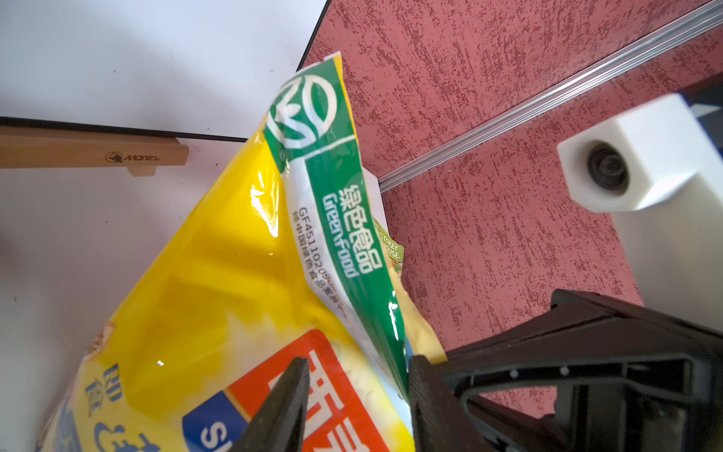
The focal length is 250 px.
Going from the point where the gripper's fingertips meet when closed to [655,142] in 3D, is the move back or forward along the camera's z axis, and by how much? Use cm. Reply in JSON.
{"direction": "back", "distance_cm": 1.8}

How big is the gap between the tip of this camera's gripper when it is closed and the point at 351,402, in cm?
1.5

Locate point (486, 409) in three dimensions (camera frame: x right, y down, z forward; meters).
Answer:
(0.051, 0.070, 0.102)

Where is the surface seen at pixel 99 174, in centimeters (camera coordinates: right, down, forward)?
(-23.6, -4.2, 23.0)

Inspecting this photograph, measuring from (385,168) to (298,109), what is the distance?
712 millimetres

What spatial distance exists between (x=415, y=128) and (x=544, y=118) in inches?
12.39

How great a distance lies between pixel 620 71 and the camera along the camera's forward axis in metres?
0.560

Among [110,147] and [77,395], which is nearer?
[77,395]

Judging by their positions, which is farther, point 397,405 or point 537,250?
point 537,250

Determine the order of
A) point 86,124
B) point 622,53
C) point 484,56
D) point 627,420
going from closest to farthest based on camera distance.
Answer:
point 627,420, point 86,124, point 484,56, point 622,53

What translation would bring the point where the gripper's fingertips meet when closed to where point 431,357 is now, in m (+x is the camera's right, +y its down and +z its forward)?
(0.028, -0.002, 0.004)

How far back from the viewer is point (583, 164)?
100mm

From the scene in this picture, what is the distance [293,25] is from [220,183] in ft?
0.782

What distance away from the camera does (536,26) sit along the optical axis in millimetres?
461

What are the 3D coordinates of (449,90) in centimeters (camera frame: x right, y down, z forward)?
(20.1, -27.5, 56.0)

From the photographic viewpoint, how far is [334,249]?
0.090 meters

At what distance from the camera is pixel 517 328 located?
0.345 feet

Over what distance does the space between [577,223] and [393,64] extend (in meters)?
0.502

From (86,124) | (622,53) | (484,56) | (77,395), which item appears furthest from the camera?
(622,53)

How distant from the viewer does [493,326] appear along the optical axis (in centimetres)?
59.6

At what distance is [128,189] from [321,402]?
0.893 ft

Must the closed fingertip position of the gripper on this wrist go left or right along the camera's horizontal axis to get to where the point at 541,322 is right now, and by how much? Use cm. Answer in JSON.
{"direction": "right", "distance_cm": 7.5}

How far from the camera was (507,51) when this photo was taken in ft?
1.631

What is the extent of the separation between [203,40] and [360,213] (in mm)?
226

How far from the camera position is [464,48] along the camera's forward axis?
1.555ft

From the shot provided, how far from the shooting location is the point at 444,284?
2.225ft

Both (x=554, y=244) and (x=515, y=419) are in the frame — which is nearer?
(x=515, y=419)
